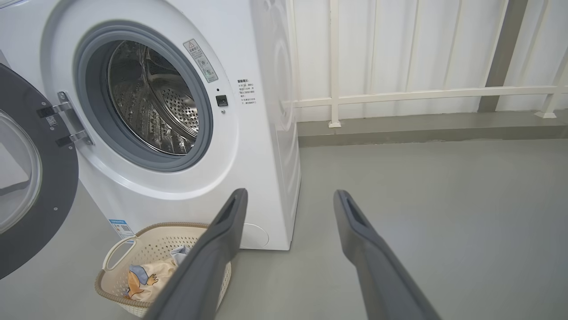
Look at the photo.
- From the camera, how far is point [261, 138], in centimeters? No need to be exact. Leave out the unit.
= 45
- Looking at this photo, would you say point [105, 19] is nearer to the camera than point [127, 209]?
= Yes
- Looking at this photo, is point [195, 218] or point [188, 19] farther from where the picture was taken?
= point [195, 218]
- Please verify whether the lens is less than 100 cm from point [166, 252].
= Yes
- I'd like the distance from the camera to point [264, 208]. [centimeters] No need to be exact. Leave out the unit.
= 55
- Report the point-to-point distance between point [127, 209] and point [188, 19]. [centimeters] No need to be exact. Leave out the unit.
= 55
- How far is point [261, 138] away from point [166, 252], in centimeters? No need to be exact. Leave out the unit.
= 48
